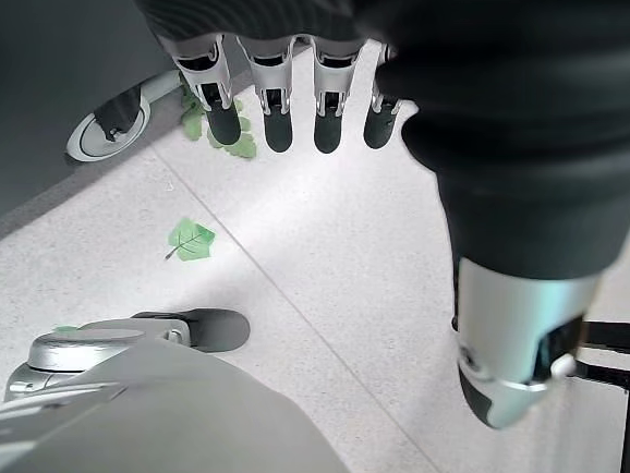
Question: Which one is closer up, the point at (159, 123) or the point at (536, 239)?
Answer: point at (536, 239)

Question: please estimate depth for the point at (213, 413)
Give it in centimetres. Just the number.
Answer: 15.8

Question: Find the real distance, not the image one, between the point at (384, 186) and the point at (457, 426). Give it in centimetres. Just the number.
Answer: 51.7

